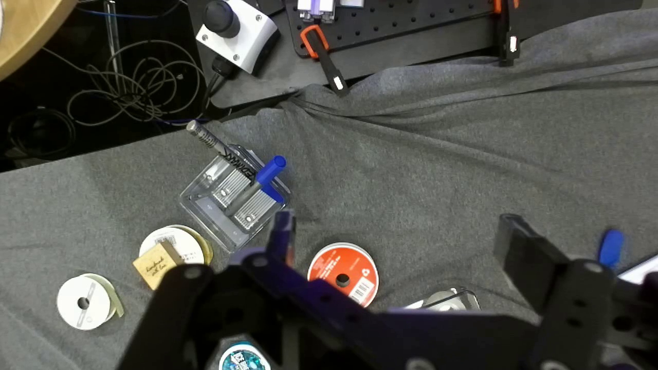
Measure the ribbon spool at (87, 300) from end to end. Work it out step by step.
True size ~ 9.7 cm
Edge pixels: (59, 313), (114, 289)
Size in the image = sqrt((114 - 59)**2 + (313 - 289)**2) = 60 px
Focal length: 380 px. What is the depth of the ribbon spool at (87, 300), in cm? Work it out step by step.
Distance from the camera = focal length * true size / size in the image = 380 * 9.7 / 60 = 61.4 cm
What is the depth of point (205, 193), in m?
0.532
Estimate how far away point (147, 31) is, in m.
1.430
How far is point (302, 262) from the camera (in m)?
0.569
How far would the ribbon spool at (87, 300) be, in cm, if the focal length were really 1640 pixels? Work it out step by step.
Distance from the camera = focal length * true size / size in the image = 1640 * 9.7 / 60 = 265.1 cm
